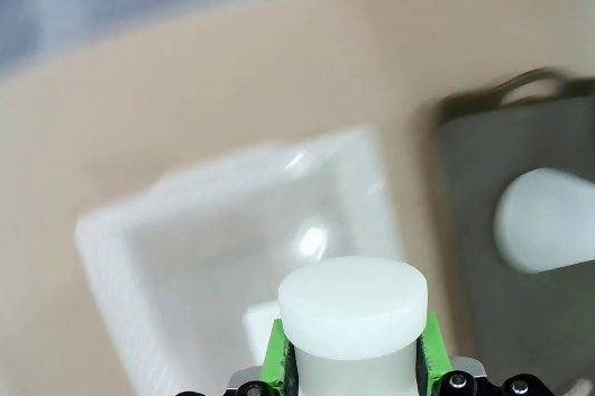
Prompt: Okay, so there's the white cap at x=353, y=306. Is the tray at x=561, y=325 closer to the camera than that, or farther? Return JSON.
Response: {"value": "farther"}

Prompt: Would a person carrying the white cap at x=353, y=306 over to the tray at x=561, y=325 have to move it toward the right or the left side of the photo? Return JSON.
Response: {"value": "right"}

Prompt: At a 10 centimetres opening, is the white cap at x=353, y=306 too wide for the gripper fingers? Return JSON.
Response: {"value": false}

